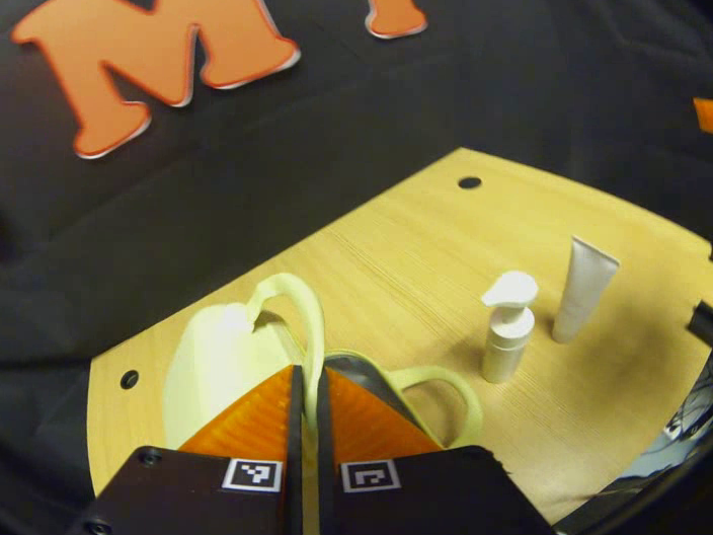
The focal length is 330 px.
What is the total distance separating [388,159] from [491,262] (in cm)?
30.9

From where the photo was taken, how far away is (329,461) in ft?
0.233

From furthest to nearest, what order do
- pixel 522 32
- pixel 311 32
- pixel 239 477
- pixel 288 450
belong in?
pixel 522 32, pixel 311 32, pixel 288 450, pixel 239 477

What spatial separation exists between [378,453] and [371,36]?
0.594 metres

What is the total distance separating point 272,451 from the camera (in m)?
0.072

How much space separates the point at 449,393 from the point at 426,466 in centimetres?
27.1

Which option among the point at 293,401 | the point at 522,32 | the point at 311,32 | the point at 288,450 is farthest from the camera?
the point at 522,32

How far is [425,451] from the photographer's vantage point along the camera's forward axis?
76 millimetres

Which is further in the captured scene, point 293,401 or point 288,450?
point 293,401

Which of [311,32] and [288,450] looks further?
[311,32]

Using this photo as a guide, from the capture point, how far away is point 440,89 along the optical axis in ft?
1.797

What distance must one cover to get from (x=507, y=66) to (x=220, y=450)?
0.888m

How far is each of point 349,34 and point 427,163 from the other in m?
0.344

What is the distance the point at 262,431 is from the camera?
82 millimetres

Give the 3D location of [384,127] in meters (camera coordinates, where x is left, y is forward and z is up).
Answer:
(-0.060, 0.549, 0.292)

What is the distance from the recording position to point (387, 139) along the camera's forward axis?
0.567 m

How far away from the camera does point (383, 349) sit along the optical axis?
38.3cm

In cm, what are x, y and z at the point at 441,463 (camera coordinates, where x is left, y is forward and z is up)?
(-2.2, 6.3, -5.3)

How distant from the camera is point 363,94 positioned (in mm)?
486

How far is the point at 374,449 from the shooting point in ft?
0.254

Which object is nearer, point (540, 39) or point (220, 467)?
point (220, 467)

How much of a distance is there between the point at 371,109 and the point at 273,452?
58.0 cm

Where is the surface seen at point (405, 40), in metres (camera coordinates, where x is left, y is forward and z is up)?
(-0.109, 0.440, 0.451)
